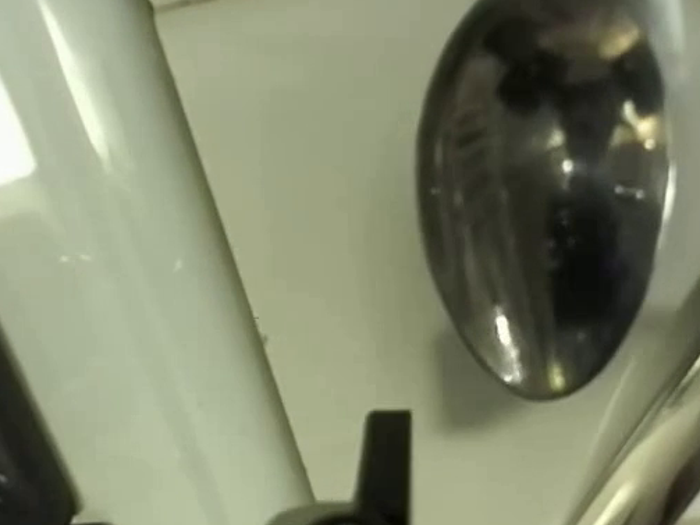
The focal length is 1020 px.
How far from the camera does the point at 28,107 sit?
6.47 inches

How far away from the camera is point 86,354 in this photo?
0.183 m

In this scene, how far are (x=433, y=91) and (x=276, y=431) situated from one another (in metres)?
0.075

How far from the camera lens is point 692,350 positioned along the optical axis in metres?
0.169

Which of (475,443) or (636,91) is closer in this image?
(636,91)

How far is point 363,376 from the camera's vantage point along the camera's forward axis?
17.7 centimetres

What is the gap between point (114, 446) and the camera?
0.191m

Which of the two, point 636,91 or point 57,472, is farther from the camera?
point 57,472

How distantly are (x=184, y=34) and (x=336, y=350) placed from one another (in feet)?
0.186

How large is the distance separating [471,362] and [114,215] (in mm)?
64

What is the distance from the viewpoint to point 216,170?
0.162 m

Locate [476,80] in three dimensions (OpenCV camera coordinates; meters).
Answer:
(0.017, -0.024, 0.135)

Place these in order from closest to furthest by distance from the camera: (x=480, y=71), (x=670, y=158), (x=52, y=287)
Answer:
(x=480, y=71) < (x=670, y=158) < (x=52, y=287)

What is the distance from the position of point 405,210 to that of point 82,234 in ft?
0.176

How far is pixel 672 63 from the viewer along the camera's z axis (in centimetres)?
14.9

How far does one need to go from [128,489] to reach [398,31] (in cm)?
10.1

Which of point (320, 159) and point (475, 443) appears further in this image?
point (475, 443)

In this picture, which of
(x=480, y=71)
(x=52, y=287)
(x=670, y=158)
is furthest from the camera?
(x=52, y=287)

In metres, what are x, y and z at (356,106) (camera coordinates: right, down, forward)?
(0.001, -0.023, 0.156)

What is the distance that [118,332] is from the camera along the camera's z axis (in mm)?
180

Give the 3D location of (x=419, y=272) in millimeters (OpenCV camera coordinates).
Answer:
(12, 2, 167)

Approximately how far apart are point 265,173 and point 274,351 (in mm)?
32

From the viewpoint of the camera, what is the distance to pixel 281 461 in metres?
0.187
